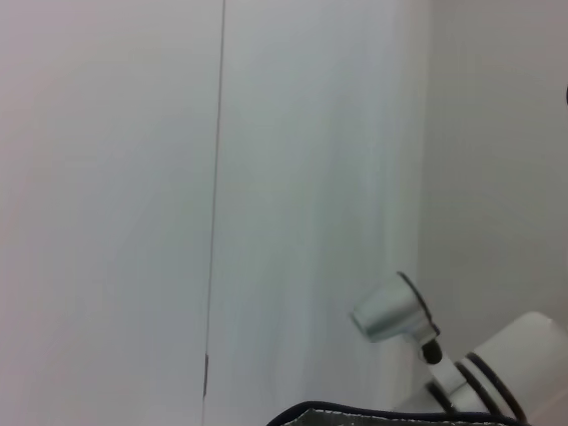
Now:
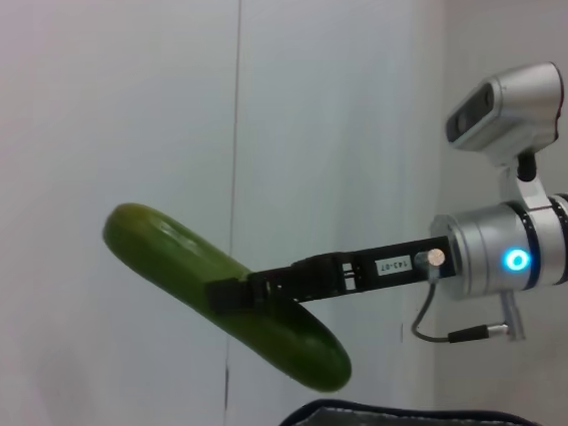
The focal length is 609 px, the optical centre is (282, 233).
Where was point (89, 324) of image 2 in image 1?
[62, 311]
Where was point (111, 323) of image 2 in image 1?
[86, 310]
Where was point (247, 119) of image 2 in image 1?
[231, 100]
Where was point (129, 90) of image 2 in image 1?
[106, 66]
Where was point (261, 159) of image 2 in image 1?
[245, 142]
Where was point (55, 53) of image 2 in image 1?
[27, 24]
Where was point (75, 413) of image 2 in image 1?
[47, 403]
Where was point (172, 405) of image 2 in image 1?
[150, 394]
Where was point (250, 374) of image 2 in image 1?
[231, 362]
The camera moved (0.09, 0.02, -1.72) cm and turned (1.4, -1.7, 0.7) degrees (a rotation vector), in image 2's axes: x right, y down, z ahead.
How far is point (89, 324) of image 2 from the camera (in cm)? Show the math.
Same point in image 1: (62, 311)
Lens distortion: small
With the camera's turn undone = (62, 311) rotated by (-1.4, 1.7, -0.7) degrees = (83, 328)
Disparity in x = 83 - 89 = -6 px, too small to triangulate
Estimated depth: about 47.2 cm
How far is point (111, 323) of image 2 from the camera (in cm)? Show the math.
Same point in image 1: (86, 310)
Lens distortion: small
With the camera's turn undone = (86, 310) rotated by (-1.4, 1.7, -0.7) degrees = (106, 327)
Disparity in x = 106 - 111 = -5 px, too small to triangulate
Estimated depth: about 49.4 cm
